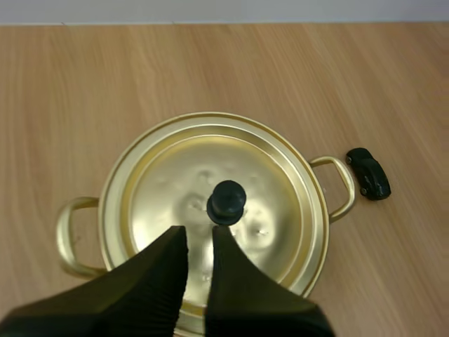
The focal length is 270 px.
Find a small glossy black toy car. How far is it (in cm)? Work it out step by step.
Location: (368, 171)
Opposite edges: (356, 148), (380, 199)
Size in the image = √((380 - 356)² + (199 - 148)²) = 56 px
Real size ≈ 6.7 cm
Depth = focal length · real size / size in the image = 270 · 6.7 / 56 = 32.3 cm
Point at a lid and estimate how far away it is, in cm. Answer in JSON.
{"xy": [163, 182], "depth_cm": 20.6}
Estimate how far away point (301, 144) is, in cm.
33.5
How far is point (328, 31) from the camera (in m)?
0.44
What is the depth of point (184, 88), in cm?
33.6
